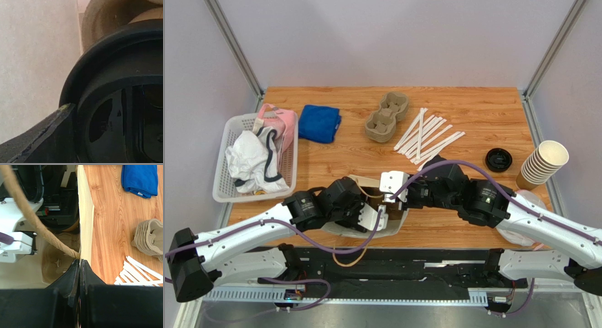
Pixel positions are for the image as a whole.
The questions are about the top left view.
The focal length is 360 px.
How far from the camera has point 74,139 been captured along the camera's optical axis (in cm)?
14.3

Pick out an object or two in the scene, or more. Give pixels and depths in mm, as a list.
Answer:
- coffee (162,49): 129 mm

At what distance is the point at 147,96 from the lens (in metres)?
0.135

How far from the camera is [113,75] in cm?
12.6

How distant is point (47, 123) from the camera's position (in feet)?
0.417

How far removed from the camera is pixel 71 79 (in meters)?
0.144

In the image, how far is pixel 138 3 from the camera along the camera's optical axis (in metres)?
0.218

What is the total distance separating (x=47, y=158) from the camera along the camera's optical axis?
0.113 metres

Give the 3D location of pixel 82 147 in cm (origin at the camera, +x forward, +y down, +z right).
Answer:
(14.0, 2.5, 0.1)

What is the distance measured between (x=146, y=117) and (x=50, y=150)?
0.134 ft

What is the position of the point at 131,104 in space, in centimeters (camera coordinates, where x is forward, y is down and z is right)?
(13.2, 0.9, 1.9)

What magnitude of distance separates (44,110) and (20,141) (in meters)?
0.153

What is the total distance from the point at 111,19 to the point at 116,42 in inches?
3.79

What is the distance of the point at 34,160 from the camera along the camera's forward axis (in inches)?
4.06
